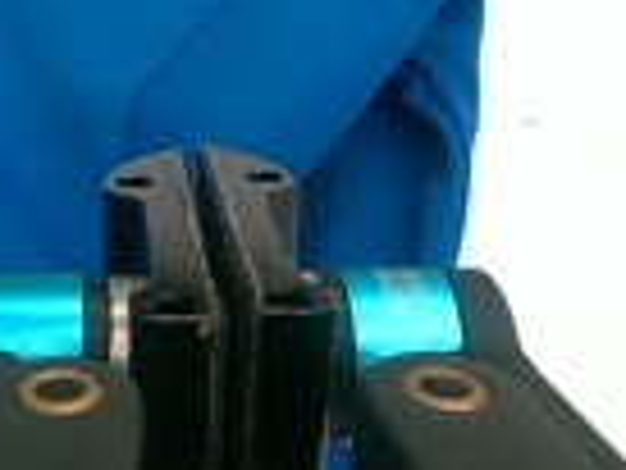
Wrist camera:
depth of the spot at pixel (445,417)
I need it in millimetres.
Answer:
around 73mm
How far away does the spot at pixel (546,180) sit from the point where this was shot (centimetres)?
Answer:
around 16cm
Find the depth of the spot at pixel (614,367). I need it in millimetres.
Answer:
around 144mm
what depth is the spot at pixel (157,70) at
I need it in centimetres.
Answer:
around 17cm
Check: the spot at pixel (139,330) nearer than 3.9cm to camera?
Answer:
no
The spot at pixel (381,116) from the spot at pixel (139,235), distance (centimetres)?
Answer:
around 7cm
